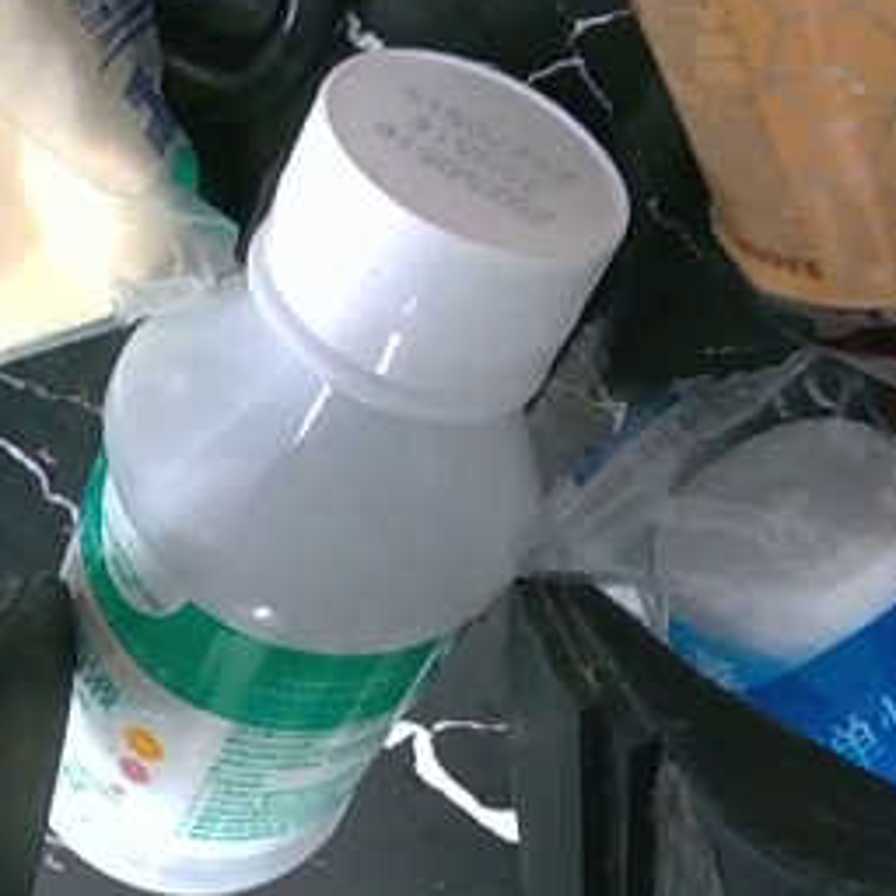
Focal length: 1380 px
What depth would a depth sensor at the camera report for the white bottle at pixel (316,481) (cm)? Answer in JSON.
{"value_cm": 12.0}
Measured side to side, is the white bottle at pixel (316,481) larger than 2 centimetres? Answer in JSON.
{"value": true}
